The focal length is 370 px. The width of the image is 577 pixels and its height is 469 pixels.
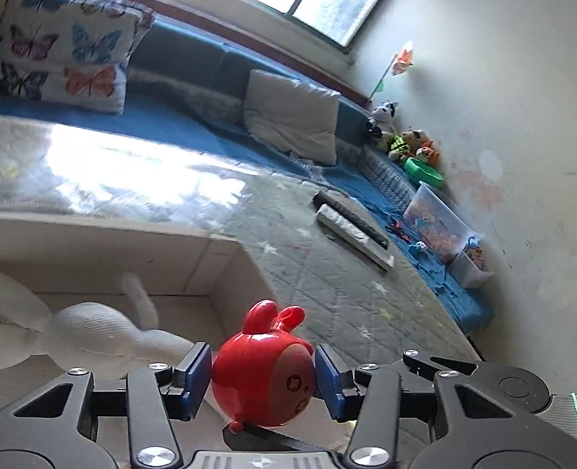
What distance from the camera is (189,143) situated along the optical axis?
139.7 centimetres

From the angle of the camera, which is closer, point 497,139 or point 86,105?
point 86,105

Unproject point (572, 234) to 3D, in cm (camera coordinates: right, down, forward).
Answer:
(153.1, -3.8, 153.2)

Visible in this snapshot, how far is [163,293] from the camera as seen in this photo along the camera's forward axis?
0.29 meters

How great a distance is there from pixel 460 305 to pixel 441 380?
1.71 m

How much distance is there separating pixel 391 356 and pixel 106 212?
36.6 centimetres

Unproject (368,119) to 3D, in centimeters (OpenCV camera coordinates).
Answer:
(56.2, -79.8, 242.6)

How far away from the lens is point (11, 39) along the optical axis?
94.8cm

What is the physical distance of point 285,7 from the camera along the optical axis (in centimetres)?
244.8

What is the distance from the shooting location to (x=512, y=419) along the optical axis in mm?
62

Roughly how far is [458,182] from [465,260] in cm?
57.8

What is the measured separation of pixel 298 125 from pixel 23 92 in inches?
55.00

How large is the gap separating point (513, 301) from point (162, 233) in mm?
2050

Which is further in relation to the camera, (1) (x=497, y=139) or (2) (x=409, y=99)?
(2) (x=409, y=99)

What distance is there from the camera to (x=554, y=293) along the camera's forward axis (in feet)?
5.17

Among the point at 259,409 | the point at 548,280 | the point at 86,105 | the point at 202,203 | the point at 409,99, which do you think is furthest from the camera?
the point at 409,99

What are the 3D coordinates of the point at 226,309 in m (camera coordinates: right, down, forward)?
(-0.053, 0.065, 0.310)

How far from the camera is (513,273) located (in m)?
1.77

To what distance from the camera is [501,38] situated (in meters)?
1.87

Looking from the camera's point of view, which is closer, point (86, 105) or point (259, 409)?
point (259, 409)

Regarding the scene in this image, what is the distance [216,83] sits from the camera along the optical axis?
5.822ft

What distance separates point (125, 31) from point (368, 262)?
1.34m

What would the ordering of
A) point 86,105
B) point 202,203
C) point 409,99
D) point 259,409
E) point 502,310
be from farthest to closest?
point 409,99
point 502,310
point 86,105
point 202,203
point 259,409
